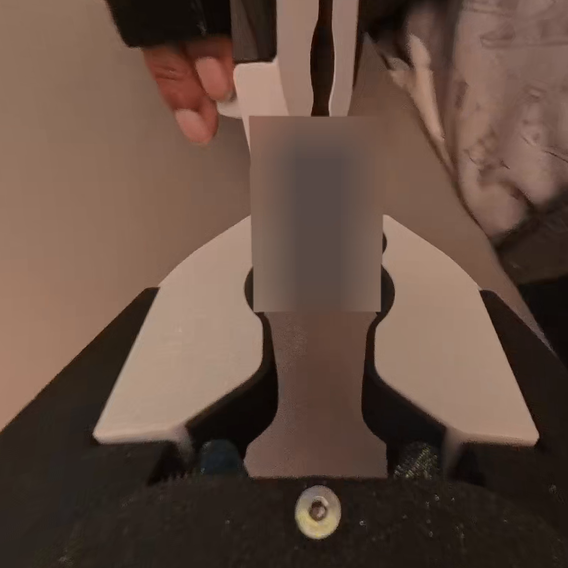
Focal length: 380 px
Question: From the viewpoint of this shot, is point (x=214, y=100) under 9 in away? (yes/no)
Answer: yes

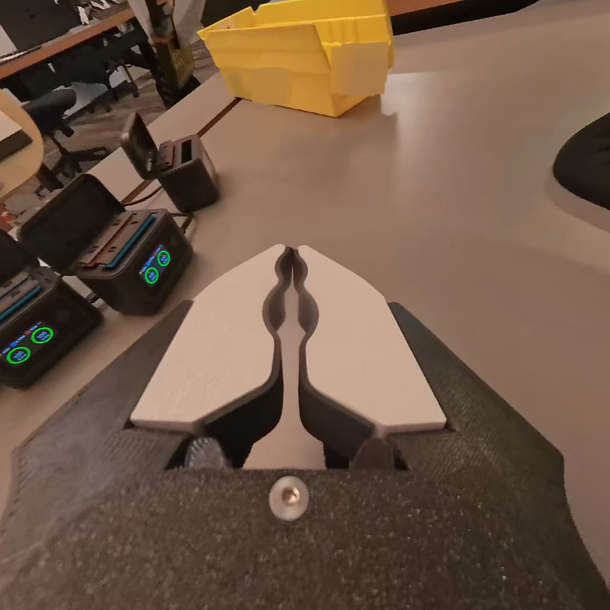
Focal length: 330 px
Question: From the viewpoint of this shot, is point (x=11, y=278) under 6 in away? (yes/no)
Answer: no

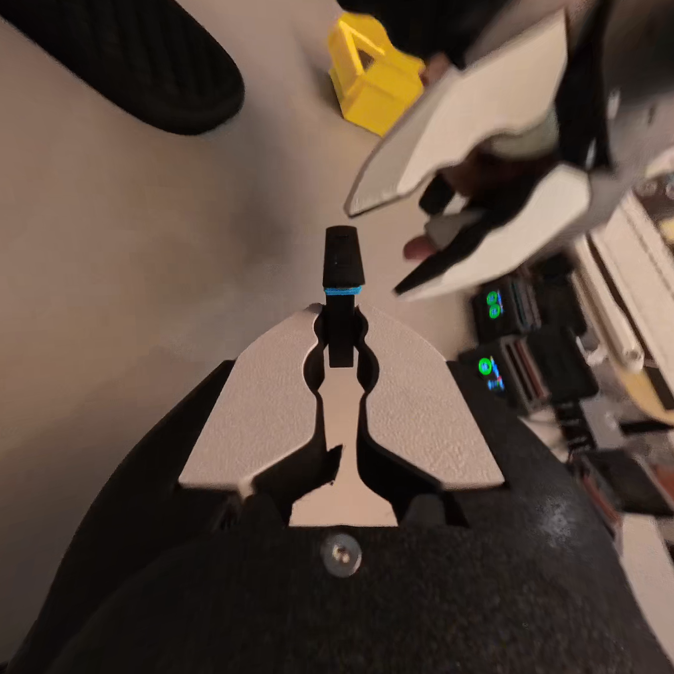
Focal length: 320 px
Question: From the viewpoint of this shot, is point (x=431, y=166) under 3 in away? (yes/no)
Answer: no

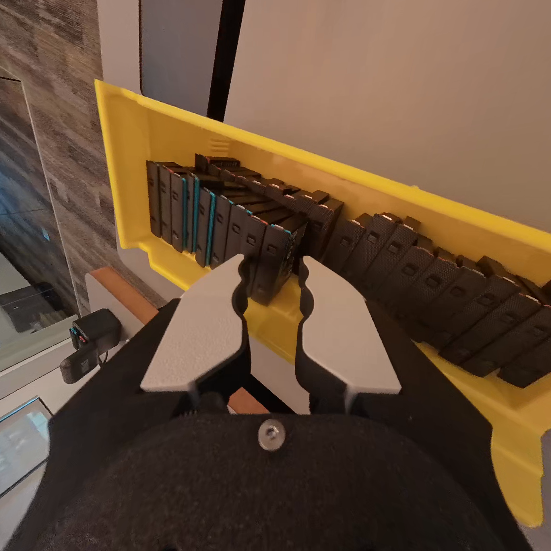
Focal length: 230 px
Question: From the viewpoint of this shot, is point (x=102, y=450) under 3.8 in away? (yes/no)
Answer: yes

